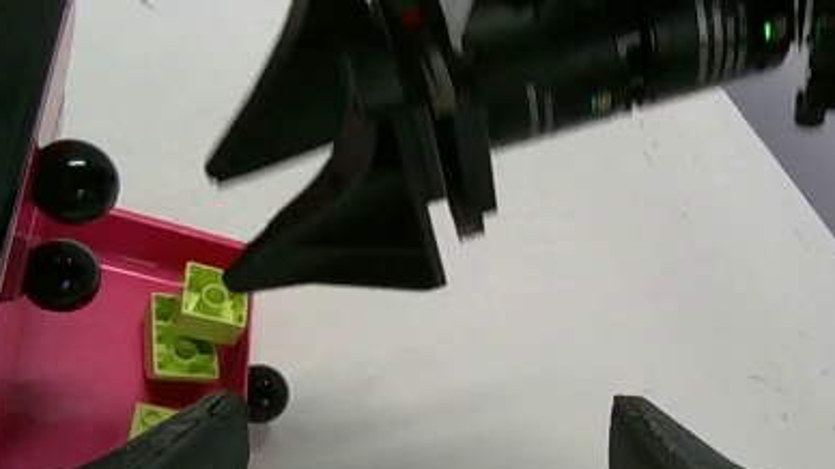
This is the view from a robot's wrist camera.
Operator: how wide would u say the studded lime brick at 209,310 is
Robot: ~0.031 m
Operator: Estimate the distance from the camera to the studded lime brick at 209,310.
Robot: ~0.414 m
